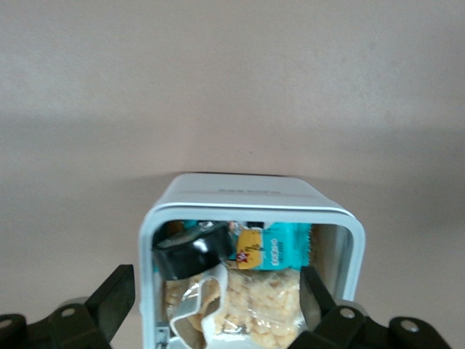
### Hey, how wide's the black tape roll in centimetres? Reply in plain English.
From the image, the width of the black tape roll is estimated at 2.9 centimetres.

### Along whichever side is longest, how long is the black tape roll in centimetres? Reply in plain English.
Lengthwise, the black tape roll comes in at around 5.1 centimetres.

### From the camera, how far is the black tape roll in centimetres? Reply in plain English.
Seen from the camera, the black tape roll lies at a depth of 17.6 centimetres.

